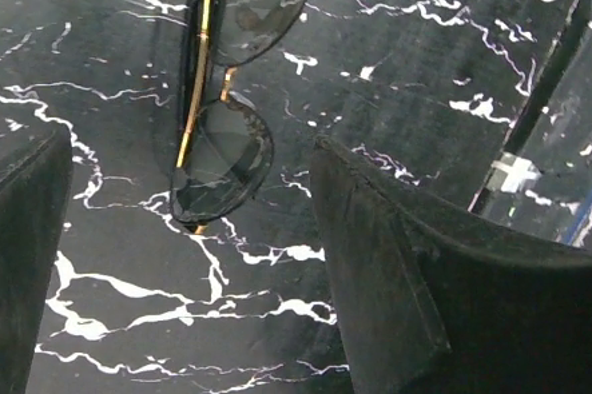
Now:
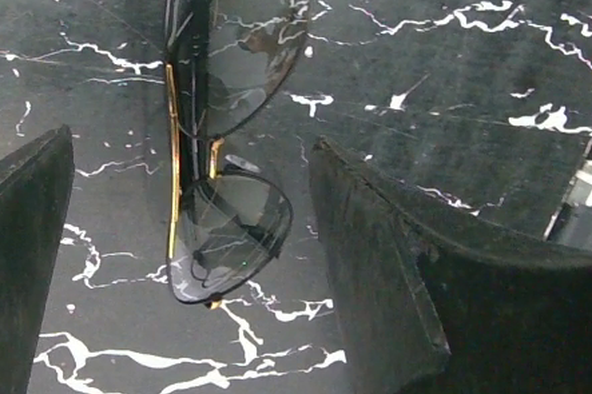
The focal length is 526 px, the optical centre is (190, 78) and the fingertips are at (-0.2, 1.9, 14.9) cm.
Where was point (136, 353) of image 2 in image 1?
[117, 280]
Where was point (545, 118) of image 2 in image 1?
[477, 105]
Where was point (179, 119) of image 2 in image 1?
[192, 60]
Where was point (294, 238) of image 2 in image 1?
[269, 184]
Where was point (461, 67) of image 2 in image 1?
[418, 51]
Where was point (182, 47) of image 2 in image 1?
out of view
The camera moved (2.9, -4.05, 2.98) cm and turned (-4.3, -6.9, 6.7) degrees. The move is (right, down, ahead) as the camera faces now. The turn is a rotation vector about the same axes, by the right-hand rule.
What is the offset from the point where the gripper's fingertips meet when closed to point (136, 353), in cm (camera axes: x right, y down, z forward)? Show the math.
Match in image 1: (117, 280)
Lens distortion: small
With the camera's turn undone = (117, 280) rotated by (4.3, 6.9, -6.7) degrees = (203, 238)
Parallax in y = 238 - 353 = -115 px
Pixels from centre = 238 - 78 = 160 px
Depth = (focal length * move down - pixels from centre * move ahead) / parallax = (526 * (-4.05) - 160 * 2.98) / (-115) = (-2130.3 - 476.8) / (-115) = -2607.1 / (-115) = 22.7 cm
Right of the camera = (x - centre x) * depth / focal length = (136 - 190) * 22.7 / 526 = -2.3 cm
Down from the camera = (y - centre y) * depth / focal length = (353 - 78) * 22.7 / 526 = 11.9 cm
Offset = (right, down, depth) - fingertips = (-2.3, 11.9, 22.7) - (-0.2, 1.9, 14.9) = (-2.1, 10.0, 7.8) cm
Between the fingers? no
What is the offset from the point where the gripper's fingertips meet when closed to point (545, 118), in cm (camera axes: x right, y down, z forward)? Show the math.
Match in image 1: (477, 105)
Lens distortion: small
With the camera's turn undone = (477, 105) rotated by (4.3, 6.9, -6.7) degrees = (565, 26)
Parallax in y = 26 - 118 = -92 px
Pixels from centre = 26 - 78 = -52 px
Depth = (focal length * move down - pixels from centre * move ahead) / parallax = (526 * (-4.05) - (-52) * 2.98) / (-92) = (-2130.3 - (-154.96)) / (-92) = -1975.34 / (-92) = 21.5 cm
Right of the camera: about 14.7 cm
Down from the camera: about 1.7 cm
Offset = (right, down, depth) - fingertips = (14.7, 1.7, 21.5) - (-0.2, 1.9, 14.9) = (14.9, -0.2, 6.6) cm
Between the fingers? no
